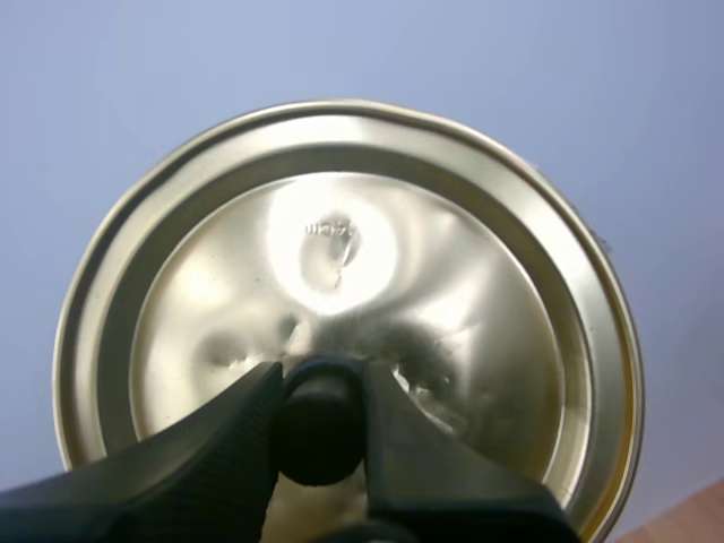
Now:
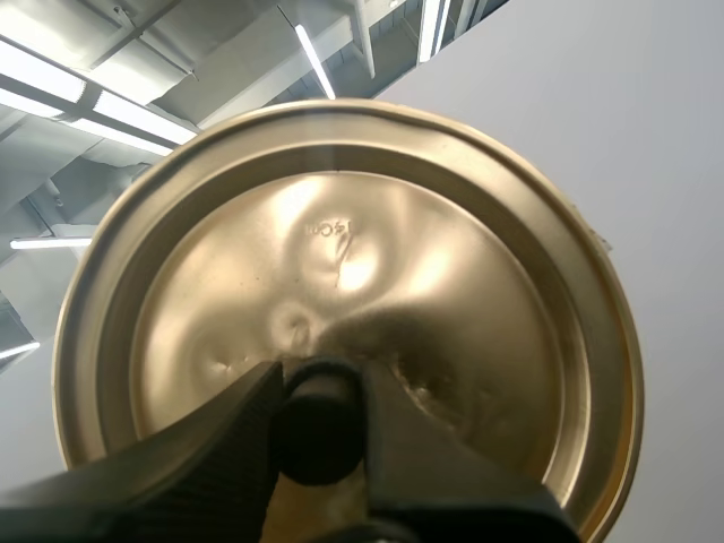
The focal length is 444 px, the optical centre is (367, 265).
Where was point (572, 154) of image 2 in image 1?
out of view
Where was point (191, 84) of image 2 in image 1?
out of view
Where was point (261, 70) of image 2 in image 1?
out of view
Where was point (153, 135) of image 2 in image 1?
out of view
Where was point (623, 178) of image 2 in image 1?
out of view
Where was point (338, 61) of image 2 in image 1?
out of view
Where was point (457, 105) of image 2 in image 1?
out of view
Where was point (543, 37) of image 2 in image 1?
out of view
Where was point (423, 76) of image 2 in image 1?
out of view
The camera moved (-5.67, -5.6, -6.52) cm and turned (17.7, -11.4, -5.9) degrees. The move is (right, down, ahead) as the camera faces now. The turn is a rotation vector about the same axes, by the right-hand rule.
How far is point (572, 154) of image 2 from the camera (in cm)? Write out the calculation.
Same point in image 1: out of view, so can't triangulate
Depth by eye: about 48.7 cm
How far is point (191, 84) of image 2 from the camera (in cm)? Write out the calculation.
Same point in image 1: out of view, so can't triangulate
Depth by eye: about 283.9 cm
